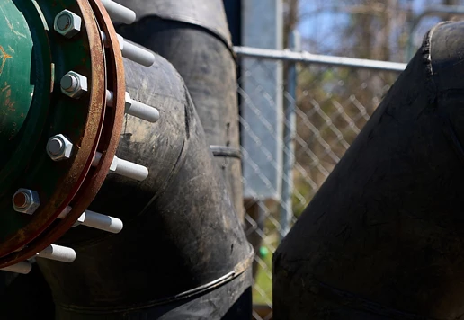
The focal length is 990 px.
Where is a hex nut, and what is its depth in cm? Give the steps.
Location: (67, 23)
Edges: (55, 17), (80, 30)
Size in the image = sqrt((80 - 55)^2 + (30 - 17)^2) = 28 px
Real size ≈ 4.2 cm
Distance from the camera = focal length * real size / size in the image = 990 * 4.2 / 28 = 148.5 cm
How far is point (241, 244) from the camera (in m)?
1.91
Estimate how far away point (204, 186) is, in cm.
178.1
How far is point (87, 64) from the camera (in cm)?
147.9
